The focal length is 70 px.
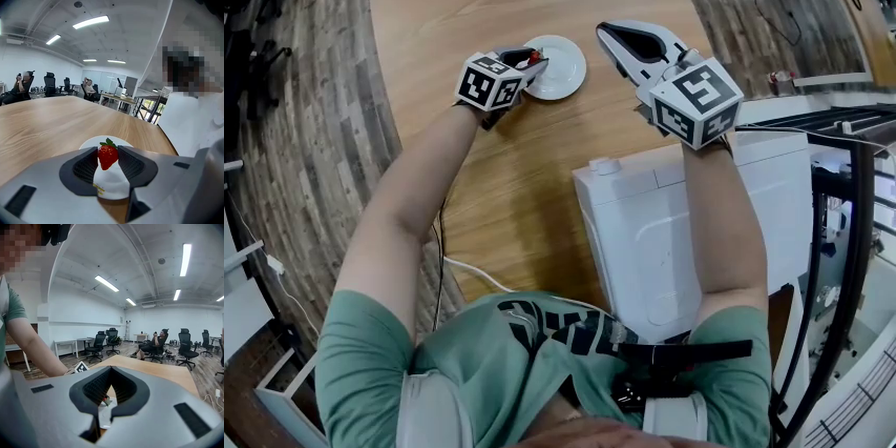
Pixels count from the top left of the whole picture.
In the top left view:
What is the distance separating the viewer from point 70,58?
372.3 centimetres

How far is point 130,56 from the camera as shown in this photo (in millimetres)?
3726

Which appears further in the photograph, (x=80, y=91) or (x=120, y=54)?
(x=80, y=91)

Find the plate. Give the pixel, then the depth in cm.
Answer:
(91, 141), 17.3 cm

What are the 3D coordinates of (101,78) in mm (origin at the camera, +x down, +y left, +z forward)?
(-2892, 890, 5281)

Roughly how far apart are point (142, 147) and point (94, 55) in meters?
6.571

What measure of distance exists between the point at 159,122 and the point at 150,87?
24.972 feet

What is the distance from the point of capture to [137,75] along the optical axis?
471.2cm

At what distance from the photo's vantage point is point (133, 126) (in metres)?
0.356

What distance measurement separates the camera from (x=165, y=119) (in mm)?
395

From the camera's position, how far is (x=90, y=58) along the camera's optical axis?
4.783 meters

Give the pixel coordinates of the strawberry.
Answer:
(108, 157)

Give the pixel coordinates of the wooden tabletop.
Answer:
(31,132)

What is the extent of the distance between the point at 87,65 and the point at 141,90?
20.336ft

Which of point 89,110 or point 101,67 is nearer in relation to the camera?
point 89,110

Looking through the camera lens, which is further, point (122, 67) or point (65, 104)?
point (122, 67)

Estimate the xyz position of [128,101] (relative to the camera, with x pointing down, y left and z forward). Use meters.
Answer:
(-0.271, -0.433, 1.716)

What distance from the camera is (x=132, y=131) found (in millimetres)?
308

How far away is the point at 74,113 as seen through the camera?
31.5 cm

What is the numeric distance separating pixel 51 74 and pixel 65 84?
1830mm
